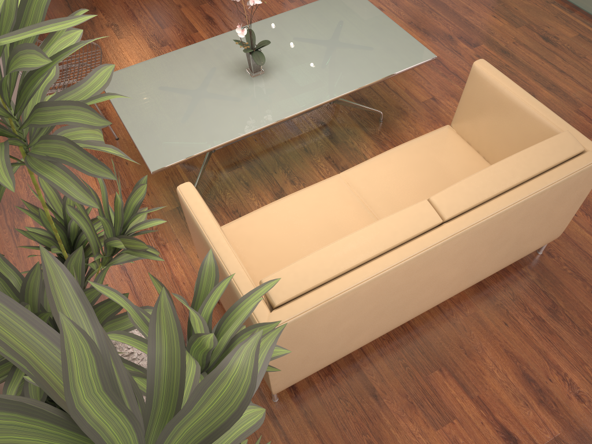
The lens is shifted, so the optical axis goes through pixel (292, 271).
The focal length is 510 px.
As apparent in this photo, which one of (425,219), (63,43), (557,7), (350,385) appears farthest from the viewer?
(557,7)

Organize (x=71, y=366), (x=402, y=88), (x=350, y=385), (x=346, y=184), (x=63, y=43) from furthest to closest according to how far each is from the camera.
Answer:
(x=402, y=88)
(x=346, y=184)
(x=350, y=385)
(x=63, y=43)
(x=71, y=366)

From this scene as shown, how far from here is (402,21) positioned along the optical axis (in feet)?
14.2

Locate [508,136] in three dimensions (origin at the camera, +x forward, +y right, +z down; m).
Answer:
(2.66, 1.13, -0.70)

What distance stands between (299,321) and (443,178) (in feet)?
4.38

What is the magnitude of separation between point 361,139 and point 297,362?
6.30 feet

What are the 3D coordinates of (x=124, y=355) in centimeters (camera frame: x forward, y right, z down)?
(240, -79, 39)

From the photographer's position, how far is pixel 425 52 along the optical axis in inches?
124

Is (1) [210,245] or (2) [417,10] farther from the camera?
(2) [417,10]

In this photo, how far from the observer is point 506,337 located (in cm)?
269

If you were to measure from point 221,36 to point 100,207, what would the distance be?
217 centimetres

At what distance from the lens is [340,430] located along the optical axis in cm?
245

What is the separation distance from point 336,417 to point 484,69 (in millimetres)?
1945

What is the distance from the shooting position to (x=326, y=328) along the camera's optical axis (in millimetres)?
2103

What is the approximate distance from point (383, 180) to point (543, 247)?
1017 millimetres

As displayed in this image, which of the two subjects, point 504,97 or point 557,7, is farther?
point 557,7

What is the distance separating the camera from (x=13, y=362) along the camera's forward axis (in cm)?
64

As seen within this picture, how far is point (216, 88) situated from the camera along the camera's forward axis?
303cm

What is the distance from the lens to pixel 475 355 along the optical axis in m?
2.64

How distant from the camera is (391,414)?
8.16 ft

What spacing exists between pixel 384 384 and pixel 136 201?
5.14ft

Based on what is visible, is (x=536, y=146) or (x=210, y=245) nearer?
(x=210, y=245)

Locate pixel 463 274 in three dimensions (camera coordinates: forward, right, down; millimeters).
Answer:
(2469, 831, 16)
